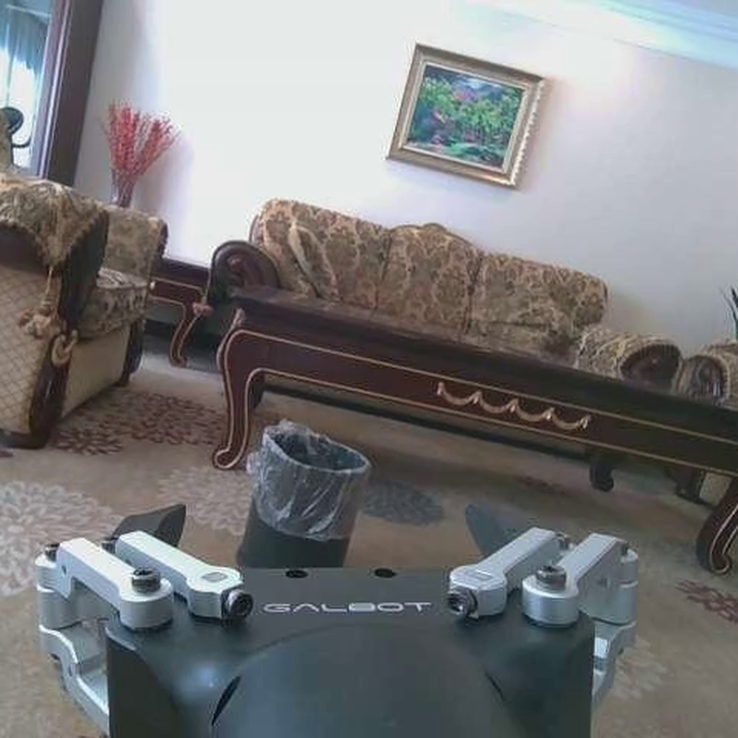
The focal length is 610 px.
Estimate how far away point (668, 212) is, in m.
3.675
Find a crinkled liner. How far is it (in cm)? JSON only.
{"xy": [309, 485], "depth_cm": 112.8}
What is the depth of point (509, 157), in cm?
360.8
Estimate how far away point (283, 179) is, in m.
3.635
